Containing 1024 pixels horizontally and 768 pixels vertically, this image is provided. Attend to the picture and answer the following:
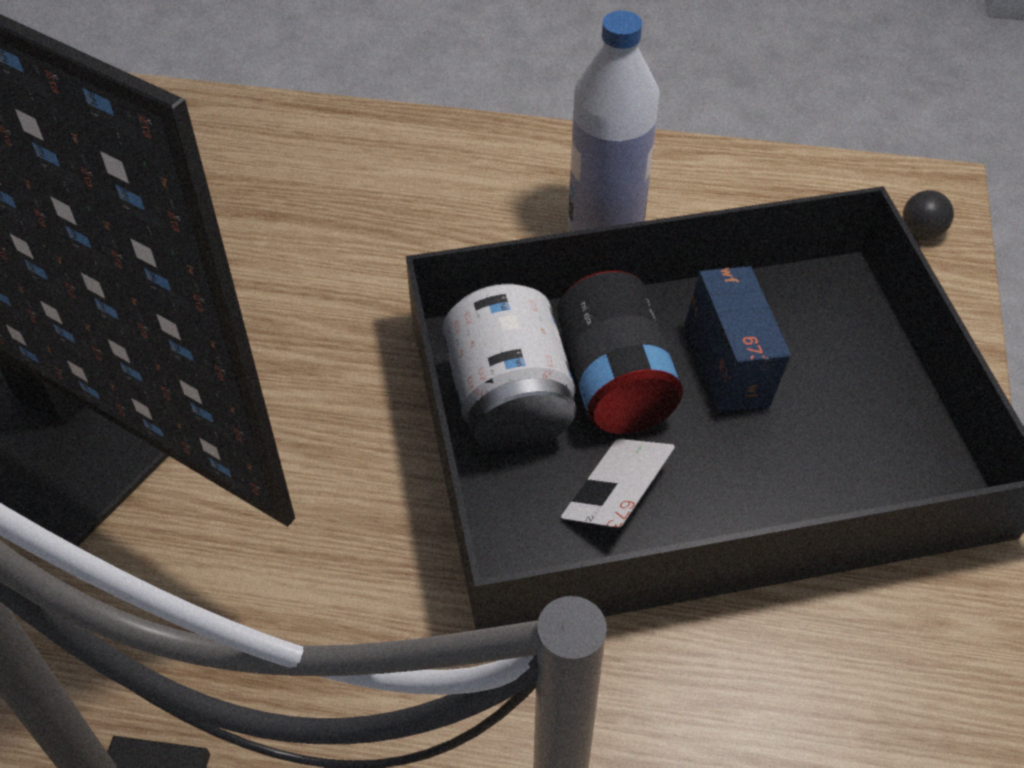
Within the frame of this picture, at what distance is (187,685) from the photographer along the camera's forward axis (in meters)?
0.810

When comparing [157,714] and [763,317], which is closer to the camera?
[157,714]

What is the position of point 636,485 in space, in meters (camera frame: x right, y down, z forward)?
(0.090, 0.073, 0.877)

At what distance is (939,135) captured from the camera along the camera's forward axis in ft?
7.328

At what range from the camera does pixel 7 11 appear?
2.480 metres

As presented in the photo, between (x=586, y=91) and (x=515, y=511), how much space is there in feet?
1.089

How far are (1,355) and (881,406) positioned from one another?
663 millimetres

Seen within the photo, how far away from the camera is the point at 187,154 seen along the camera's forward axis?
0.538 m

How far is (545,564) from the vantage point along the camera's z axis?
0.863 metres

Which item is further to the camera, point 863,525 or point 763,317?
point 763,317

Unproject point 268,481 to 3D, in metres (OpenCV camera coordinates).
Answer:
(-0.150, 0.060, 0.745)

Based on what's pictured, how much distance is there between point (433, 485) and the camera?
2.983ft

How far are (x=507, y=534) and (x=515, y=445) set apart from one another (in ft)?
0.235

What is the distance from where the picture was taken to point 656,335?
0.912m

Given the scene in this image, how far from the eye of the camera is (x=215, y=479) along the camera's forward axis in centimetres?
79.5

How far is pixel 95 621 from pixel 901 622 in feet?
1.832

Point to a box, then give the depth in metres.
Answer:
(736,339), 0.909 metres

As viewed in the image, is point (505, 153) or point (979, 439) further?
point (505, 153)

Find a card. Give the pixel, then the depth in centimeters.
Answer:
(618,482), 88.8 centimeters
